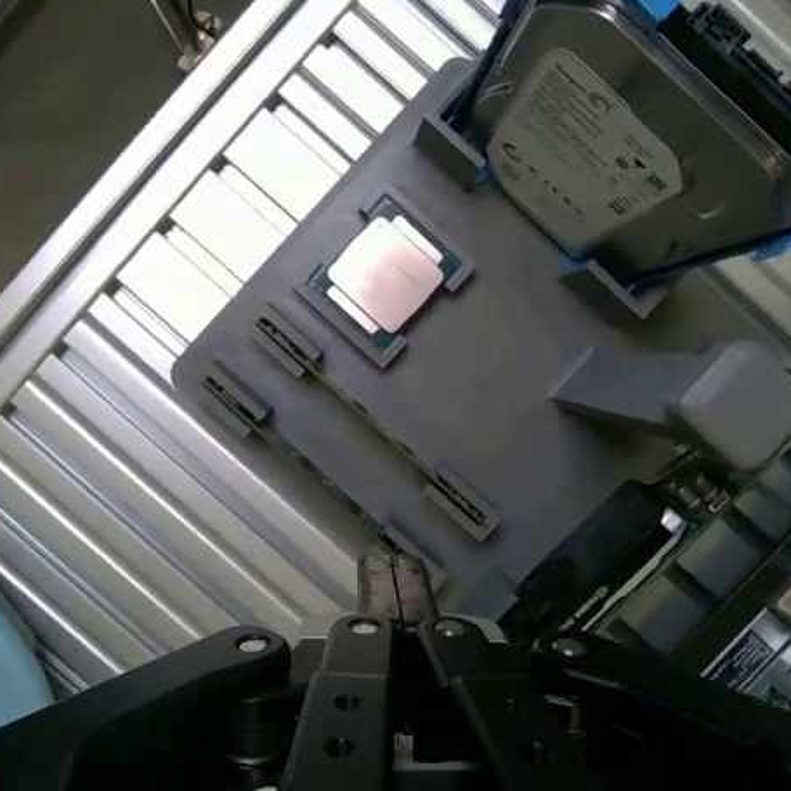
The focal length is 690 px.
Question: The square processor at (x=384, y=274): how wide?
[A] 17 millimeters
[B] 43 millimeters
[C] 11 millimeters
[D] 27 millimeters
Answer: [B] 43 millimeters

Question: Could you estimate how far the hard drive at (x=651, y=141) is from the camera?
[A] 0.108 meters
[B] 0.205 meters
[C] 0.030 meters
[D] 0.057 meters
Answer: [B] 0.205 meters

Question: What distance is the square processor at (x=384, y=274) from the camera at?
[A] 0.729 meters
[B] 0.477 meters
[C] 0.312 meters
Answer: [C] 0.312 meters

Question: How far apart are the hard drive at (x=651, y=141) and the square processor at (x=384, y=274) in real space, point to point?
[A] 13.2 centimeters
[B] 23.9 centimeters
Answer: [A] 13.2 centimeters

